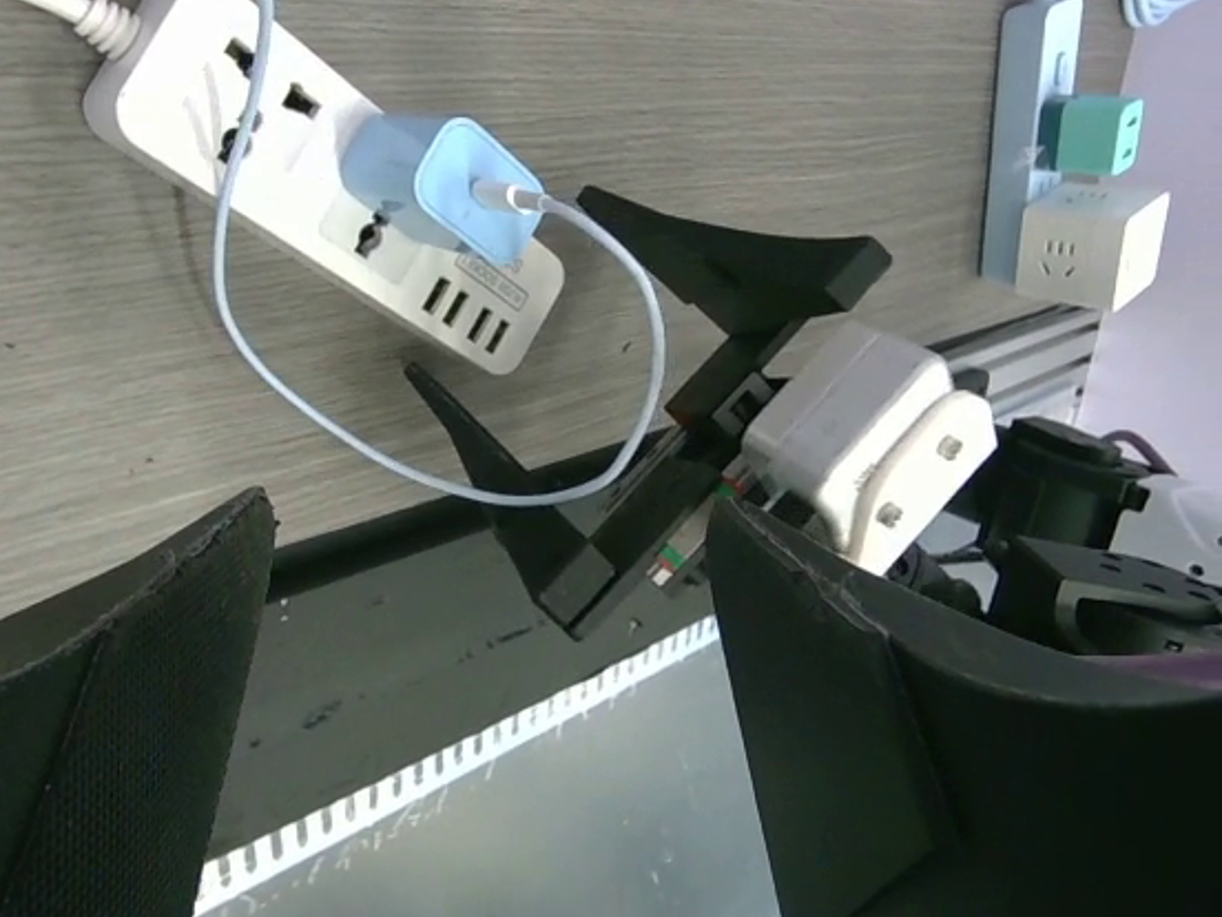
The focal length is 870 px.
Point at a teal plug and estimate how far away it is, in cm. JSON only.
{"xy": [1085, 129], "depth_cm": 49.4}
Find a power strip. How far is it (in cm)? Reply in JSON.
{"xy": [167, 102], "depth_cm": 22.0}
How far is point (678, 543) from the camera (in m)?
0.236
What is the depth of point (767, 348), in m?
0.281
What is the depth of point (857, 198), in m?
0.469
